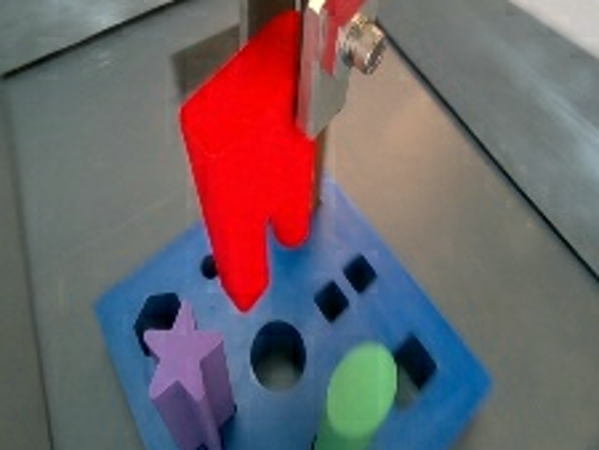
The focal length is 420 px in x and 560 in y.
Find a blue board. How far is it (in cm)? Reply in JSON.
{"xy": [344, 267], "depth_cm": 36.0}
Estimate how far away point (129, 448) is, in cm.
33.9
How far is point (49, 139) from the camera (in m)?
0.51
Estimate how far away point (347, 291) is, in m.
0.35
